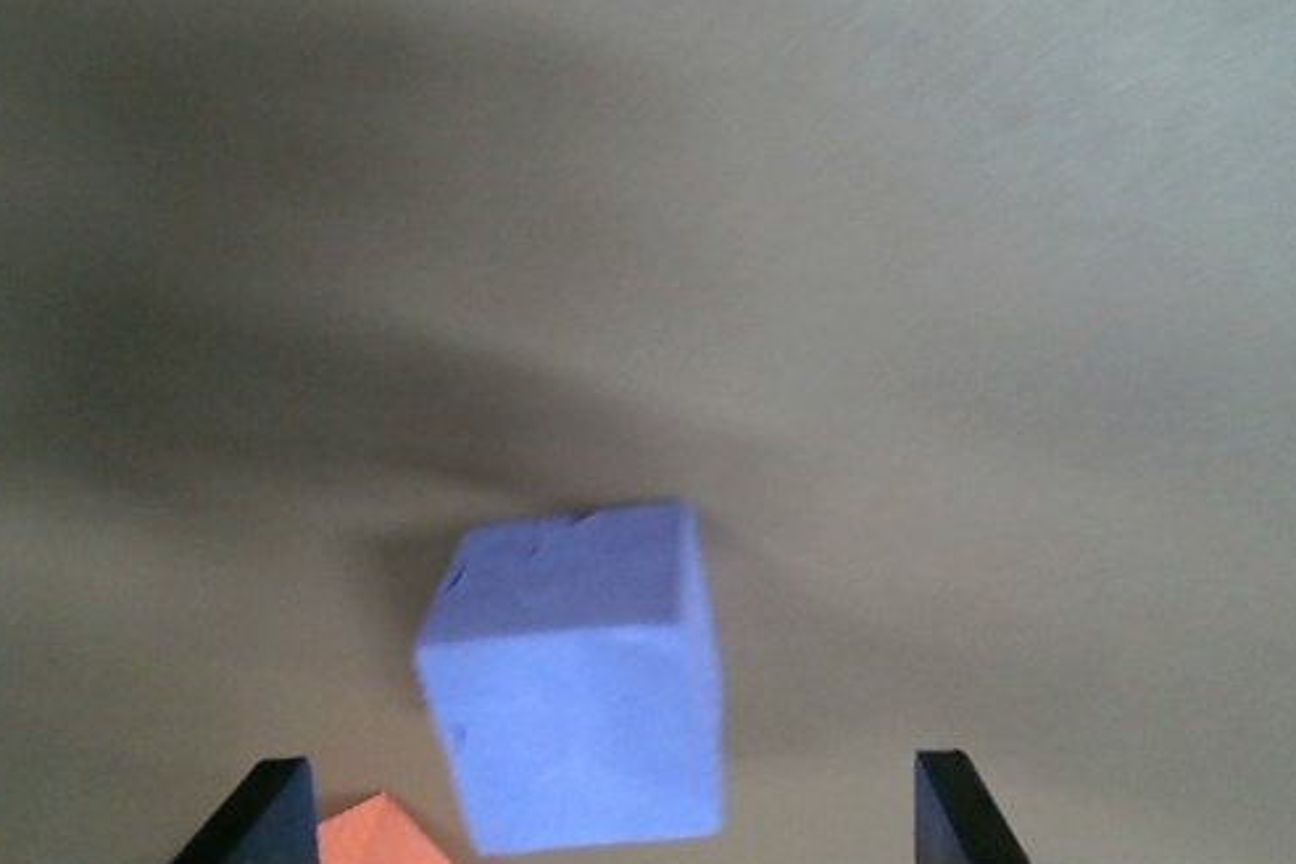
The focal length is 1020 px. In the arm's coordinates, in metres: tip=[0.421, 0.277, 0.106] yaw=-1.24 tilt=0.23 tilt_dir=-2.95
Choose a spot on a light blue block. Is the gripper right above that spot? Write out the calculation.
Light blue block: at (565, 649)
Going straight down, the gripper lands at: (653, 481)
Error right in the picture ~ -0.016 m
Error up in the picture ~ -0.013 m
Picture right, in the arm's axes = (cos(yaw), sin(yaw)) = (cos(-1.24), sin(-1.24)) = (0.325, -0.946)
Picture up, in the arm's axes = (-sin(yaw), cos(yaw)) = (0.946, 0.325)
Move = error right * picture right + error up * picture up = -0.016 * (0.325, -0.946) + (-0.013) * (0.946, 0.325) = (-0.017, 0.011) m
Target = tip + move = (0.421, 0.277) + (-0.017, 0.011) = (0.404, 0.288) m
Length of the move = sqrt((-0.017)**2 + 0.011**2) = 0.02025 m
Lined up (within 0.02 m)? 0.02025 >= 0.02, so no
